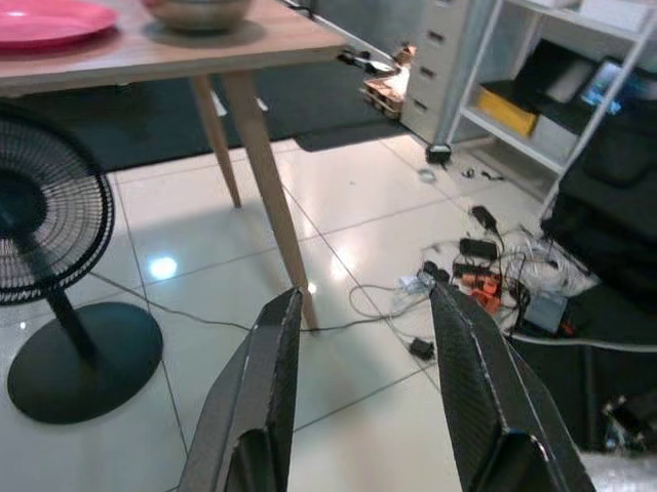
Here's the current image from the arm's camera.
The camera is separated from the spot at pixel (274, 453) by 2.8 inches.
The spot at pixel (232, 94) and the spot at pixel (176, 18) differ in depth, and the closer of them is the spot at pixel (176, 18).
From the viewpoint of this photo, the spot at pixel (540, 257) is 53.9 inches away.
